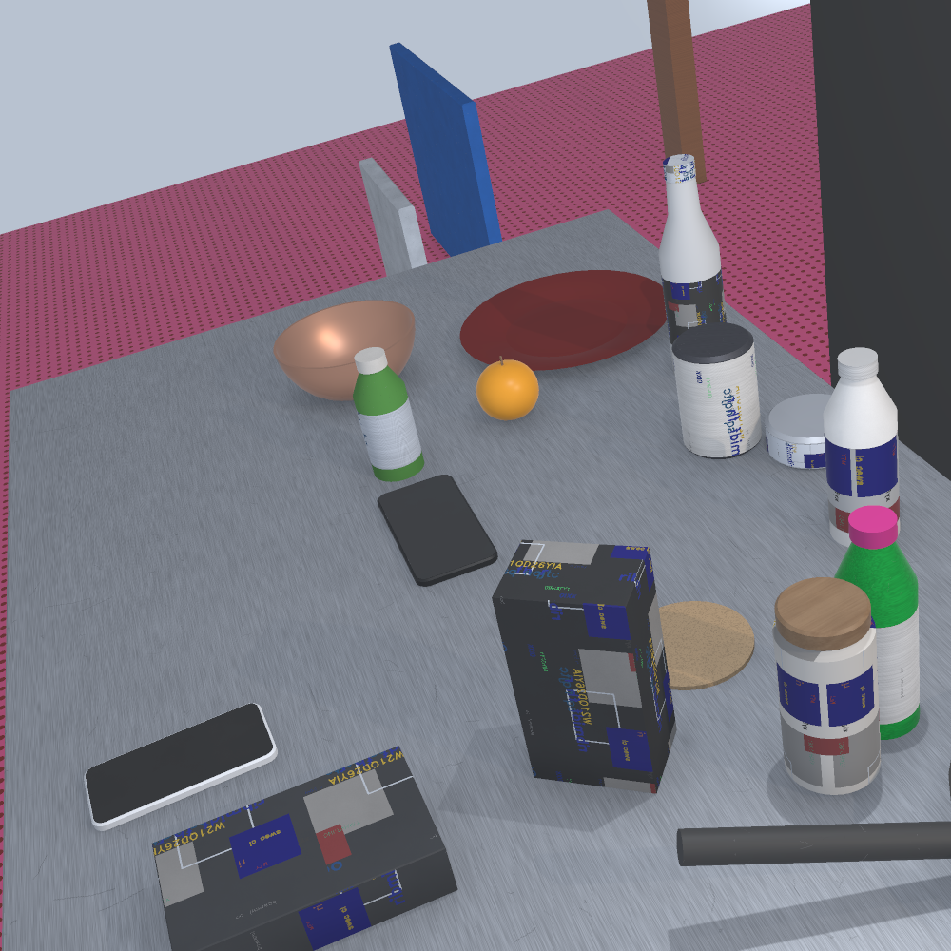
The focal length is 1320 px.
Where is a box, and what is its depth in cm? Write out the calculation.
Position in the image: (305, 863)
Edge pixels: (167, 922), (431, 818)
Size in pixels = sqrt((431 - 167)^2 + (922 - 818)^2) = 284 px
Real size ≈ 18.0 cm
Distance = focal length * real size / size in pixels = 1320 * 18.0 / 284 = 83.7 cm
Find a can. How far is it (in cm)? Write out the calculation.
Position in the image: (717, 390)
Edge pixels: (711, 323), (722, 458)
Size in pixels = sqrt((722 - 711)^2 + (458 - 323)^2) = 135 px
Real size ≈ 12.5 cm
Distance = focal length * real size / size in pixels = 1320 * 12.5 / 135 = 122.2 cm
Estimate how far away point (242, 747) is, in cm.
101.7
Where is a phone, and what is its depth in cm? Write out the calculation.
Position in the image: (436, 530)
Edge pixels: (398, 548), (473, 511)
Size in pixels = sqrt((473 - 398)^2 + (548 - 511)^2) = 84 px
Real size ≈ 7.8 cm
Distance = focal length * real size / size in pixels = 1320 * 7.8 / 84 = 122.6 cm
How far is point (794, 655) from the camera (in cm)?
81.8
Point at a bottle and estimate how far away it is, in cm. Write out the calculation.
Position in the image: (688, 255)
Edge pixels: (660, 267), (720, 259)
Size in pixels = sqrt((720 - 660)^2 + (267 - 259)^2) = 61 px
Real size ≈ 5.9 cm
Distance = focal length * real size / size in pixels = 1320 * 5.9 / 61 = 127.7 cm
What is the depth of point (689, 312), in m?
1.318
